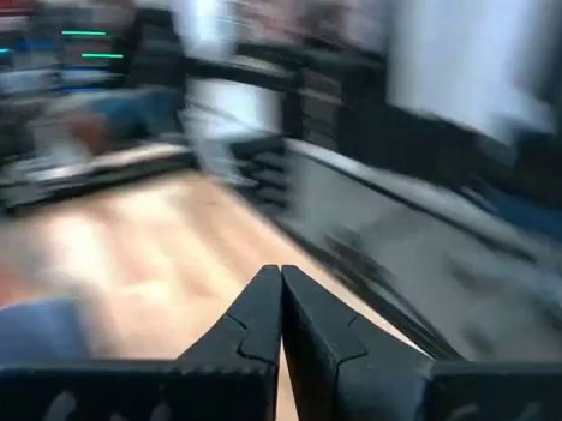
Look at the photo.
Measured from the camera, the farther of the point at (449,274) and the point at (531,221) is the point at (449,274).
The z-distance from the camera to the point at (496,347) is 1328 millimeters.
The camera depth at the point at (284,88) is 865 millimeters.
Looking through the camera, the point at (549,107) is about 1133 millimeters away.
